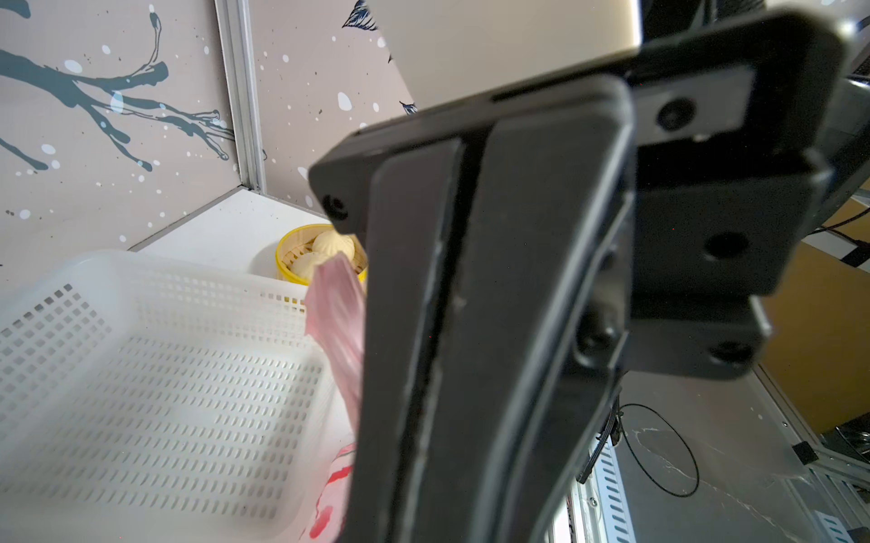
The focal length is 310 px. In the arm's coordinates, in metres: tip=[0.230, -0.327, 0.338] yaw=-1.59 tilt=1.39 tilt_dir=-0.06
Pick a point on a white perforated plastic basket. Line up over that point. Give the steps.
White perforated plastic basket: at (176, 431)
Going straight down, the gripper lands: below the picture
Error right in the picture ≈ -0.227 m
Error up in the picture ≈ 0.123 m
Picture right, in the arm's axes = (cos(yaw), sin(yaw)) = (cos(-1.59), sin(-1.59)) = (-0.019, -1.000)
Picture up, in the arm's axes = (-sin(yaw), cos(yaw)) = (1.000, -0.019)
Move = error right * picture right + error up * picture up = -0.227 * (-0.019, -1.000) + 0.123 * (1.000, -0.019) = (0.127, 0.225) m
New position = tip + move = (0.230, -0.327) + (0.127, 0.225) = (0.357, -0.102) m
Length of the move = sqrt(0.127^2 + 0.225^2) = 0.258 m
Lined up before moving (within 0.02 m)? 0.258 >= 0.02, so no
